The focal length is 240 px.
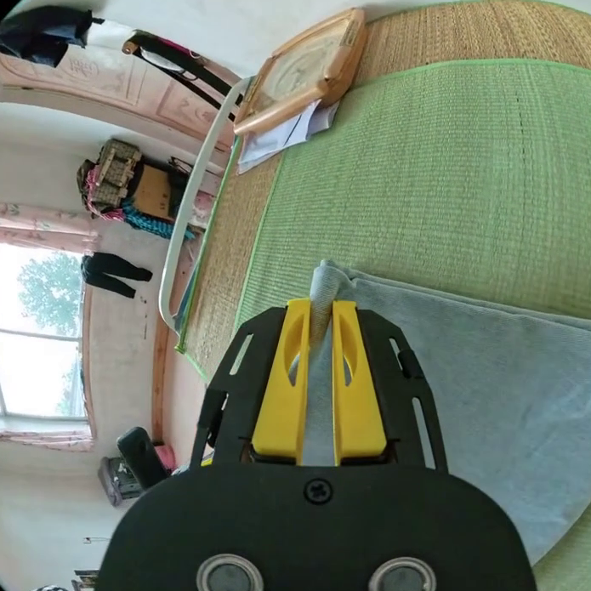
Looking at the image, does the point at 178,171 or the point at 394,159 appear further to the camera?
the point at 178,171

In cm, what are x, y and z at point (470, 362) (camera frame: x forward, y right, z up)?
(21.8, 19.8, -7.5)

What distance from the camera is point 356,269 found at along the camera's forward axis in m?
0.374

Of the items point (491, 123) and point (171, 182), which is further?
point (171, 182)

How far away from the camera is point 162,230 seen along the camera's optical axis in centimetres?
253.2

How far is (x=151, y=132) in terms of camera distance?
157.9cm

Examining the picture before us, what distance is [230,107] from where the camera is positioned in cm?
76.6

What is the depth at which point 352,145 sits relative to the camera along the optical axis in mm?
417

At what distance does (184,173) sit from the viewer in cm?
217.7

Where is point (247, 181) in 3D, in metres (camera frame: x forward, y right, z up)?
(0.688, -0.151, 0.348)

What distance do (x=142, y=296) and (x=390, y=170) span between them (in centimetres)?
353.9

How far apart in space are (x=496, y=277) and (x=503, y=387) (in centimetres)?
13.0

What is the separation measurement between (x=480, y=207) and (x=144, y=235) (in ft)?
11.519

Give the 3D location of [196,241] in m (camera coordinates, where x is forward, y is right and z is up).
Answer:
(2.739, -1.203, 0.656)

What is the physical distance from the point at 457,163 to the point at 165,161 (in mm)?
2683

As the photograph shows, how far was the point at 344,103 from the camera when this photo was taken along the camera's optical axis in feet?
1.472

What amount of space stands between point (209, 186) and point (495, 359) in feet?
8.743

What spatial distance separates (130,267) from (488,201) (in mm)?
3539

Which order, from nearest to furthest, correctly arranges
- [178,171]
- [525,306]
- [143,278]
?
[525,306] → [178,171] → [143,278]

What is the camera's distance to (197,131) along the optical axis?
5.462 ft

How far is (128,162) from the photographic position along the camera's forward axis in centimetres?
174.4

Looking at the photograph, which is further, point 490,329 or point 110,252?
point 110,252

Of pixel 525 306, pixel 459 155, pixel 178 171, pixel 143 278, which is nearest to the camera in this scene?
pixel 525 306
